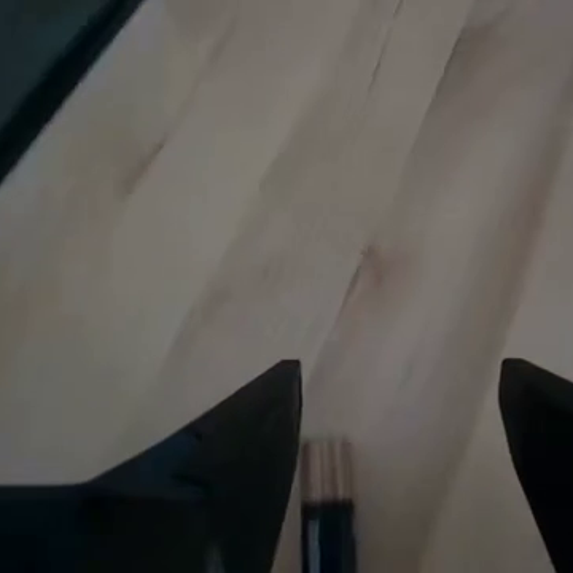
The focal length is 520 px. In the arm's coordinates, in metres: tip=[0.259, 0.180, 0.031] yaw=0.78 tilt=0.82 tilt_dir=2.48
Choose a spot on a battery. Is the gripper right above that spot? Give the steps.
Battery: at (328, 506)
Where the gripper would land: (404, 418)
Error right in the image ≈ -0.020 m
Error up in the image ≈ -0.024 m
Image right, in the arm's axes = (cos(yaw), sin(yaw)) = (cos(0.78), sin(0.78)) = (0.711, 0.703)
Image up, in the arm's axes = (-sin(yaw), cos(yaw)) = (-0.703, 0.711)
Move = error right × image right + error up × image up = -0.020 × (0.711, 0.703) + (-0.024) × (-0.703, 0.711) = (0.003, -0.031) m
Goal = tip + move = (0.259, 0.180) + (0.003, -0.031) = (0.262, 0.149) m
Distance to move = √(0.003² + (-0.031)²) = 0.031 m
Lined up (within 0.02 m)? 0.031 ≥ 0.02, so no
